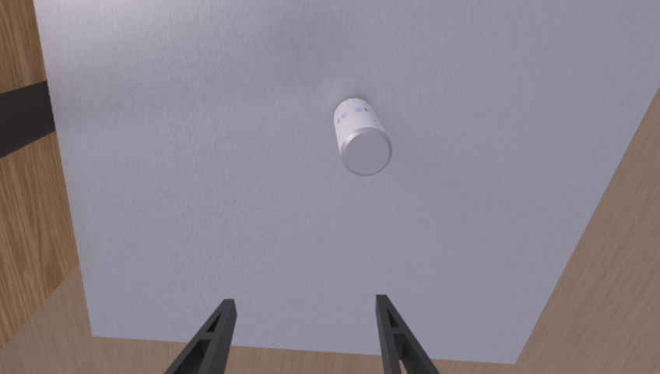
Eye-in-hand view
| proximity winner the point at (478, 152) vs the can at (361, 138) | the can at (361, 138) |
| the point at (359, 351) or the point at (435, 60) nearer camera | the point at (435, 60) |
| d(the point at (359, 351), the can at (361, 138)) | 48 centimetres |
